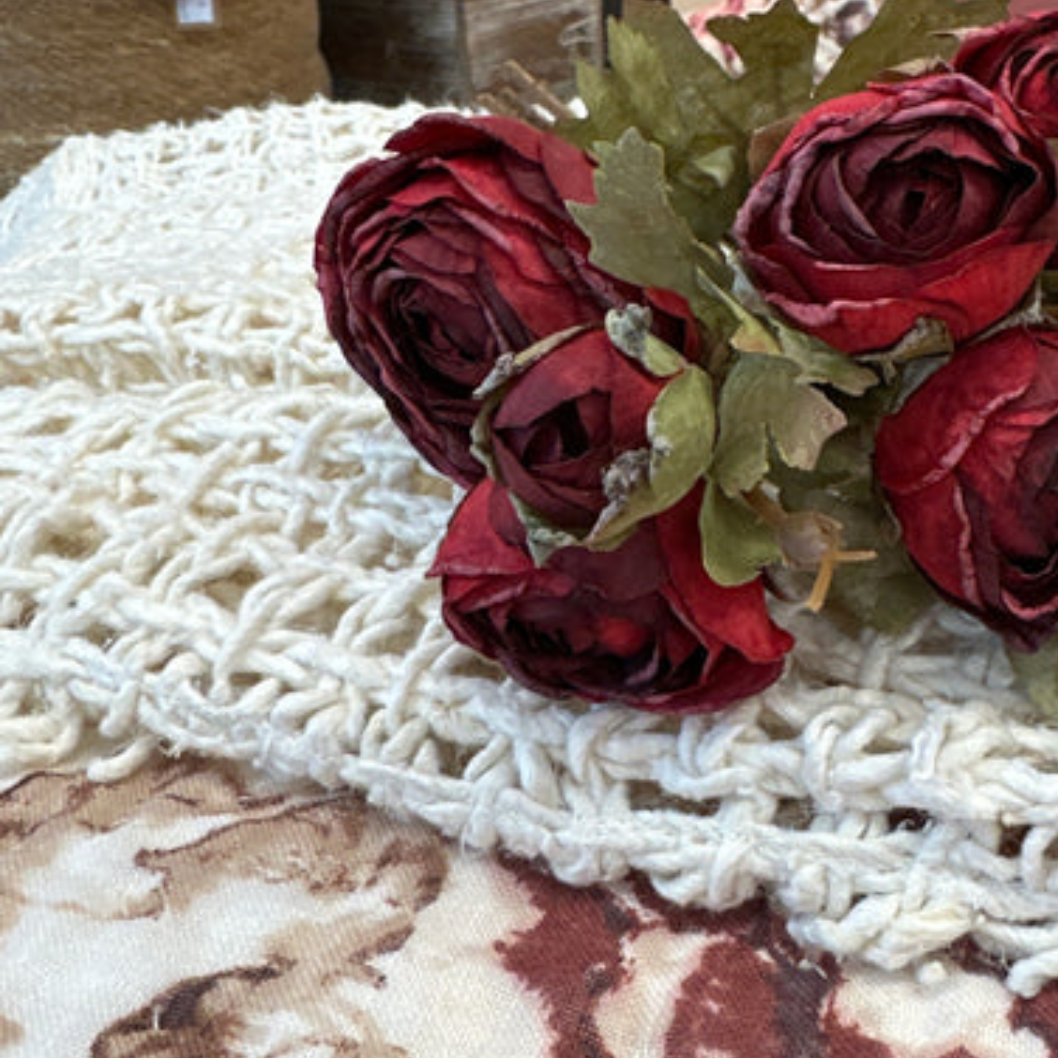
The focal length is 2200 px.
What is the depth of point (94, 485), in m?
0.513
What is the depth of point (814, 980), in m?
0.438
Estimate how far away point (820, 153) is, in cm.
43.5
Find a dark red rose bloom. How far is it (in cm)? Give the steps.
Position in the image: (457, 268)
Opposite edges: (398, 423), (510, 122)
Size in pixels = √((510 − 398)² + (423 − 122)²) = 321 px
Actual size ≈ 6.5 cm
Depth = focal length × actual size / size in pixels = 2200 × 6.5 / 321 = 44.5 cm
